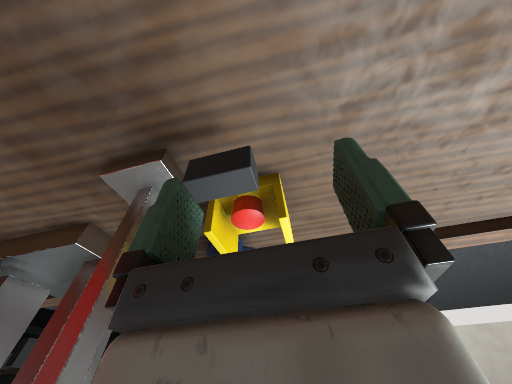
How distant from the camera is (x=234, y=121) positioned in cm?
26.6

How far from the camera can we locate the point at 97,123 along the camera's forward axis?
0.856 feet

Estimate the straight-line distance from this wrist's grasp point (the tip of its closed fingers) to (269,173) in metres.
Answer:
0.203

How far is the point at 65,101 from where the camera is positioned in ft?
0.789

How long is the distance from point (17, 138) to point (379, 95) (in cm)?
48.3

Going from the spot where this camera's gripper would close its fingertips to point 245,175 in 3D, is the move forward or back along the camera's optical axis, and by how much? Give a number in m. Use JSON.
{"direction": "forward", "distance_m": 0.072}

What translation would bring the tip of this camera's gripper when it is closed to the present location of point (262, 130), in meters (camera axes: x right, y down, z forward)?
(0.007, -0.079, 0.146)

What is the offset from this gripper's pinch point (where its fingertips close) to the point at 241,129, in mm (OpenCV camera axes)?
(-22, -80, 143)

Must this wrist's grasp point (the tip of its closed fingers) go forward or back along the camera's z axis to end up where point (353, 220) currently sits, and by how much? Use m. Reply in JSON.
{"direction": "back", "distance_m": 0.026}

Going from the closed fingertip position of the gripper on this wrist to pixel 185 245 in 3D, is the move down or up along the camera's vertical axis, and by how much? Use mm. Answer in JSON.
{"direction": "down", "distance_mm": 38}

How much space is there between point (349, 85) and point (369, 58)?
30mm

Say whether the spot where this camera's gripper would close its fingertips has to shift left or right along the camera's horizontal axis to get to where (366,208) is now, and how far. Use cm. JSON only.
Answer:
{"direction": "right", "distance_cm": 4.4}

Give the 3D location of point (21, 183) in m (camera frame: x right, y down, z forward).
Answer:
(-0.385, -0.014, 0.327)

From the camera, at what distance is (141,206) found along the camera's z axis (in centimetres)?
27.2

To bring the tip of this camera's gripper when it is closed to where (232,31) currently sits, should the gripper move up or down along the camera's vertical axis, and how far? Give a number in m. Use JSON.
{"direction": "up", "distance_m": 0.154}

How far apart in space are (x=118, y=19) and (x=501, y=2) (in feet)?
1.210

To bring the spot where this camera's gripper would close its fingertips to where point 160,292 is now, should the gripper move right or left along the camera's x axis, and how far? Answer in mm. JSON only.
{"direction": "left", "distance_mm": 34}

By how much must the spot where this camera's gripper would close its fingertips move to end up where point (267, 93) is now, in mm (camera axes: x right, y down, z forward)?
(12, -113, 112)

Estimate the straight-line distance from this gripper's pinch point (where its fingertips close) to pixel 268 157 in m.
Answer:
0.185

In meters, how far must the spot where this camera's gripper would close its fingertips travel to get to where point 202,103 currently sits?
0.171
